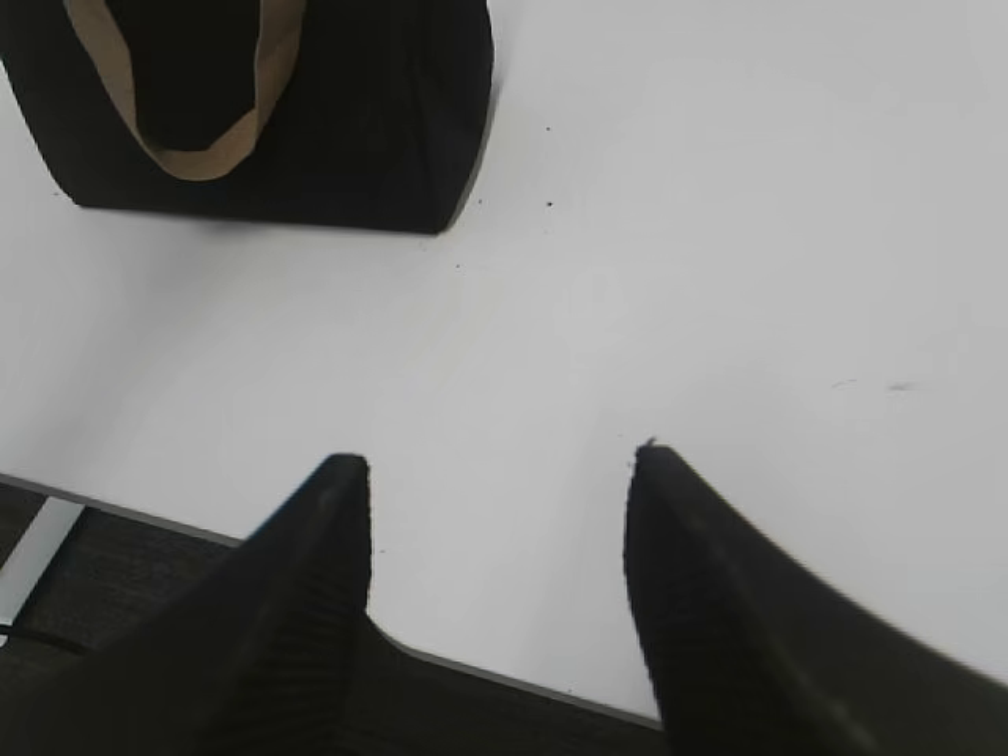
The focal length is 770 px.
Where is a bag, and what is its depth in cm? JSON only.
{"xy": [300, 111], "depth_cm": 42.4}
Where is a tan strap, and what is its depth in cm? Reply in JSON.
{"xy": [96, 27], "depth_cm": 41.5}
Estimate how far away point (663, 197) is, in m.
0.467
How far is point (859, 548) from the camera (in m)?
0.324
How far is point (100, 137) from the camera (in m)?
0.466
